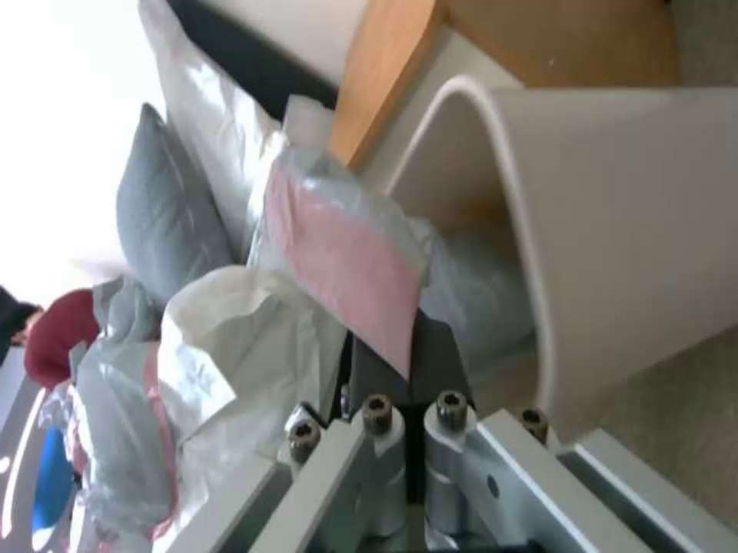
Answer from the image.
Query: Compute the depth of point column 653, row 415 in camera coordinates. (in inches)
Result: Depth: 19.9 inches.
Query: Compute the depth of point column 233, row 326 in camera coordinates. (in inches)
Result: Depth: 21.7 inches.
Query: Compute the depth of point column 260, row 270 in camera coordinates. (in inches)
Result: Depth: 24.4 inches.
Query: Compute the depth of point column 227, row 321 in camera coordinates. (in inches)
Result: Depth: 21.2 inches.
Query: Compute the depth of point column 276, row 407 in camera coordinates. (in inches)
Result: Depth: 23.8 inches.
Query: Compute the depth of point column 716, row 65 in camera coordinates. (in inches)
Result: Depth: 21.4 inches.
